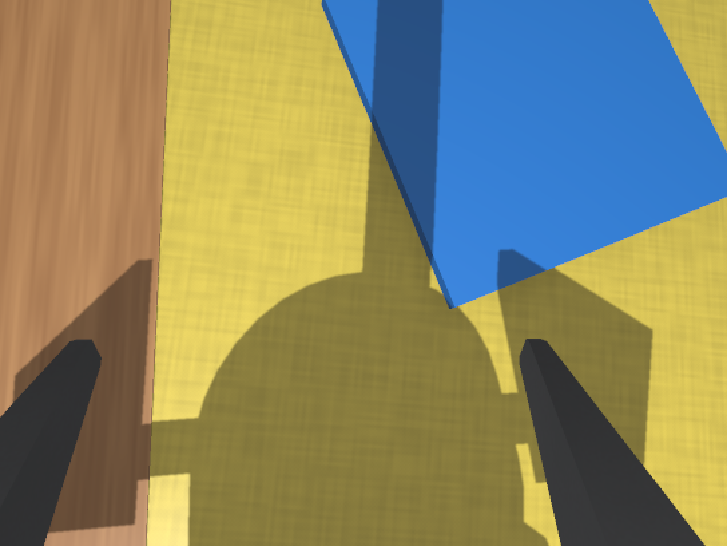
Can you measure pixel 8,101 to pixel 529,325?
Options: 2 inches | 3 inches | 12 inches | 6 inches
6 inches
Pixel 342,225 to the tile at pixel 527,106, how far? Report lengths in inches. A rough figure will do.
3 inches
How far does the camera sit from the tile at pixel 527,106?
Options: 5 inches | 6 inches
6 inches
